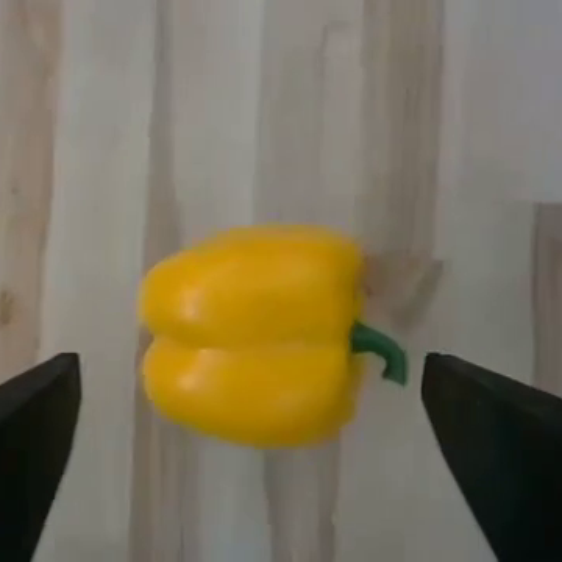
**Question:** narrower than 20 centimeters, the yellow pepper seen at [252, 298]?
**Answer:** Yes

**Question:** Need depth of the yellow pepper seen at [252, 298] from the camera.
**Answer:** Around 15 centimeters

